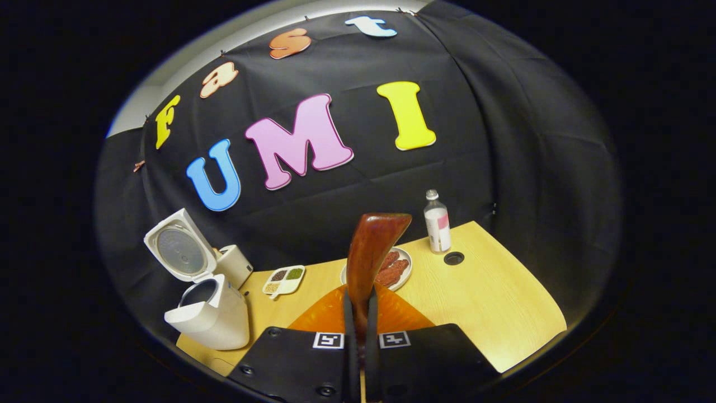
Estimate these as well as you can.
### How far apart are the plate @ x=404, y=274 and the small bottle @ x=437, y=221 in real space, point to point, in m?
0.175 m

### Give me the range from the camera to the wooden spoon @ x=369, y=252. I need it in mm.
103 mm

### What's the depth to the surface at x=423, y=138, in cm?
55.8 cm

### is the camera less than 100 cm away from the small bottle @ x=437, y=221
yep

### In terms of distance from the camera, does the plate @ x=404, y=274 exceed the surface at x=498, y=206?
nope

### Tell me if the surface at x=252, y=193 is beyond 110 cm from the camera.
nope

